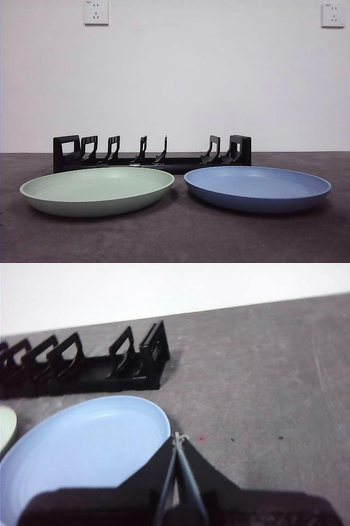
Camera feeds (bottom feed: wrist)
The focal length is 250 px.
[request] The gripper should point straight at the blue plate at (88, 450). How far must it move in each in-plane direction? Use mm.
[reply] 116 to the left; 109 down
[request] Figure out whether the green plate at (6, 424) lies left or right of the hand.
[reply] left
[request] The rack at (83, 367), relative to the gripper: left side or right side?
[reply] left
